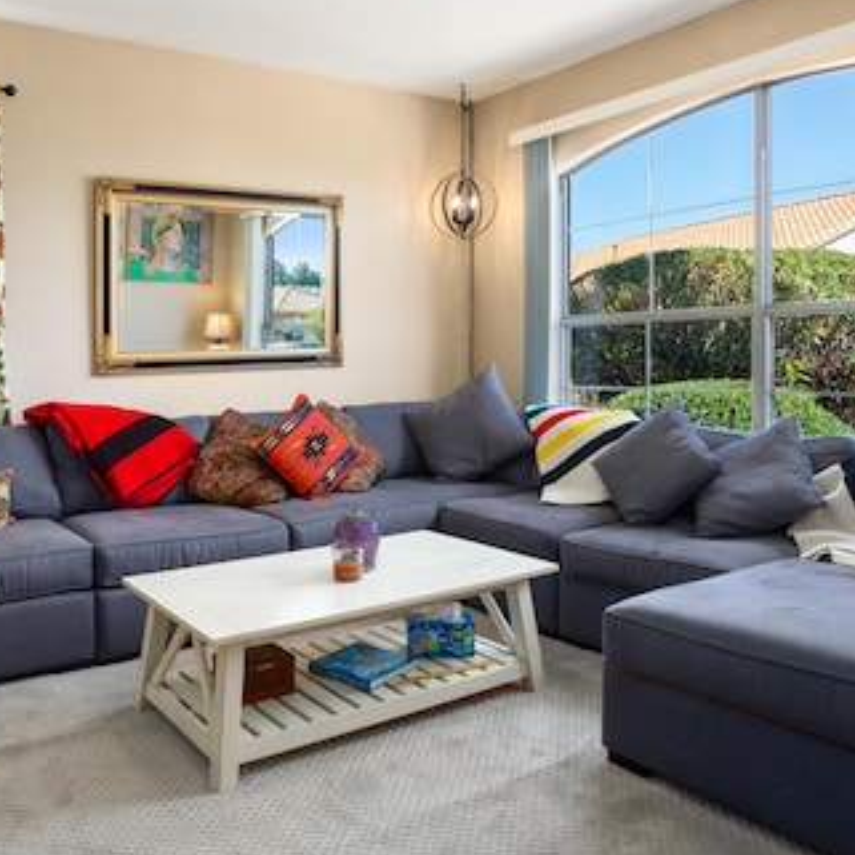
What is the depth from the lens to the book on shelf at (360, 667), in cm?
263.3
